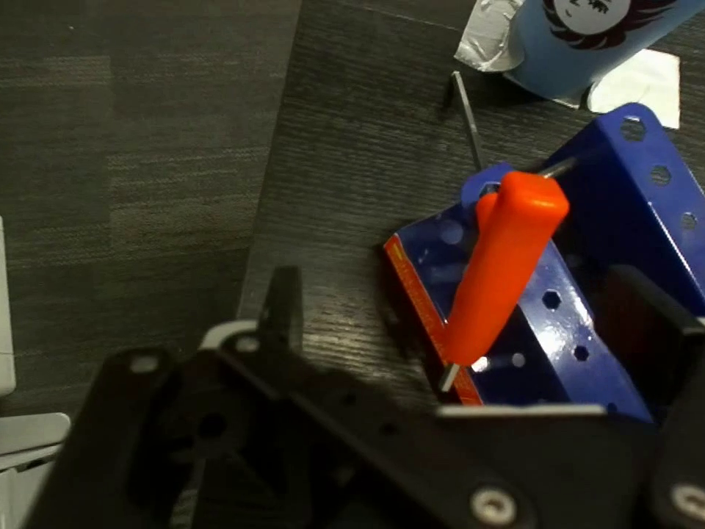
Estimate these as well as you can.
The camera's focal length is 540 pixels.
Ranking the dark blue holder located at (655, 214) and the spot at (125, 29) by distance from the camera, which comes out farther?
spot at (125, 29)
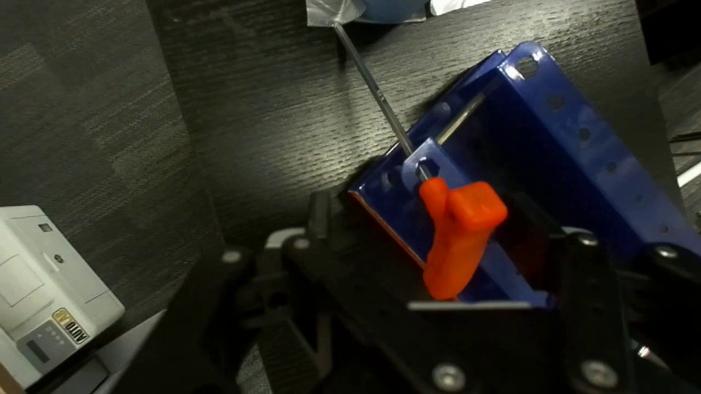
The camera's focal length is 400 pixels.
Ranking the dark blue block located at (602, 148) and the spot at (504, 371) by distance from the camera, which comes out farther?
dark blue block located at (602, 148)
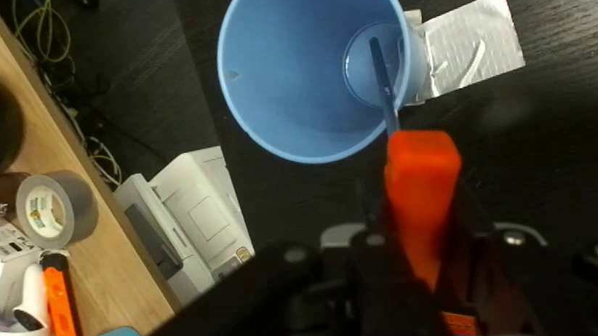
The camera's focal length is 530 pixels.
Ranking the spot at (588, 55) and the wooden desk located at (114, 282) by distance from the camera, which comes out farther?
wooden desk located at (114, 282)
